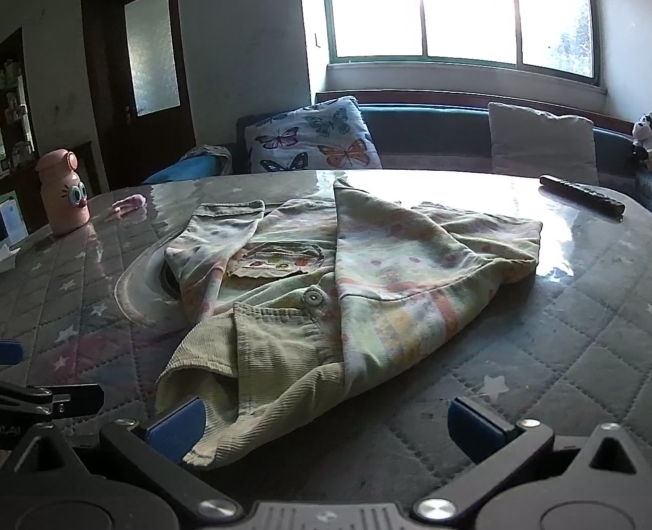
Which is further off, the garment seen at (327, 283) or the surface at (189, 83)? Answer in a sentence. Depth comparison of the garment seen at (327, 283) and the surface at (189, 83): the farther is the surface at (189, 83).
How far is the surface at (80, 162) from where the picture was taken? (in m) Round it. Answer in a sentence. The camera depth at the surface at (80, 162) is 2.4 meters.
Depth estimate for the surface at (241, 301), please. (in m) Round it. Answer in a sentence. From the lens, the surface at (241, 301) is about 0.3 meters away.
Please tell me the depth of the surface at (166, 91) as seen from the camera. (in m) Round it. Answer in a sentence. The image puts the surface at (166, 91) at a depth of 2.4 meters.
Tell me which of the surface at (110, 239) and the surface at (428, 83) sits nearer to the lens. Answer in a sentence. Comparing the surface at (110, 239) with the surface at (428, 83), the nearer to the camera is the surface at (110, 239).
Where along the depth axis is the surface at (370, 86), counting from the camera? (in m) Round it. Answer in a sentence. From where the picture was taken, the surface at (370, 86) is about 2.4 meters away.
